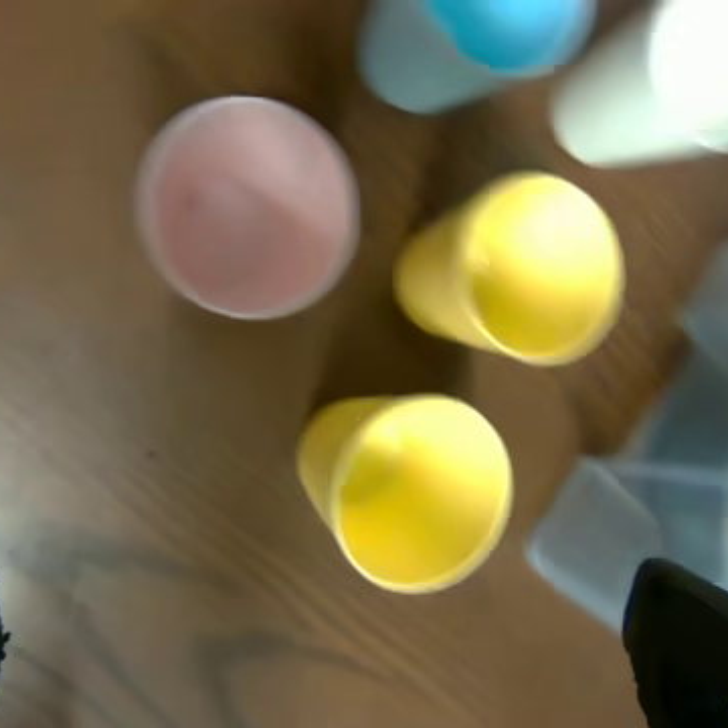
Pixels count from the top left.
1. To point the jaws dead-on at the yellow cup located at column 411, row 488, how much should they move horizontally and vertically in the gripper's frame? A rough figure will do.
right by 6 cm / down by 13 cm
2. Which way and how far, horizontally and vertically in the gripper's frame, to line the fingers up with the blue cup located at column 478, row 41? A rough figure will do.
right by 7 cm / up by 7 cm
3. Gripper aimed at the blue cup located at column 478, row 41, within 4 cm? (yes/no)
no
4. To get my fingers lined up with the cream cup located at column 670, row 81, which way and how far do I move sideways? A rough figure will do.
right by 16 cm
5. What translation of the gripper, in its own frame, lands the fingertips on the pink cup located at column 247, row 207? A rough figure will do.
left by 2 cm / up by 0 cm / forward by 24 cm
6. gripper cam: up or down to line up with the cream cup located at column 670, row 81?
up
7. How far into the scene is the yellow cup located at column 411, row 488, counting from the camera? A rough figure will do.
32 cm
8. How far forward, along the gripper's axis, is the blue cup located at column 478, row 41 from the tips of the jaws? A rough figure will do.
21 cm
